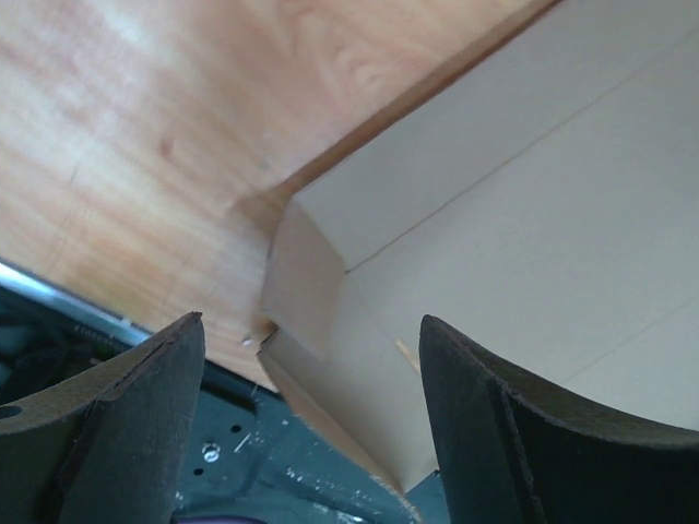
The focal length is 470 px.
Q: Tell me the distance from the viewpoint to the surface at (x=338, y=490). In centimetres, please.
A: ~33.6 centimetres.
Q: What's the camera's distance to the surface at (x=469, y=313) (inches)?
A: ~11.7 inches.
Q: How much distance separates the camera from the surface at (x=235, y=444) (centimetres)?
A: ~28.8 centimetres.
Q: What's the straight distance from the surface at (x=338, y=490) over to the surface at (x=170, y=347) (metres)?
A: ~0.272 metres.
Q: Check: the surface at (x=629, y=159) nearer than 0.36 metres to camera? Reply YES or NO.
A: YES.
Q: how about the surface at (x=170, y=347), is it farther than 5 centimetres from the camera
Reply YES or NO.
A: YES.
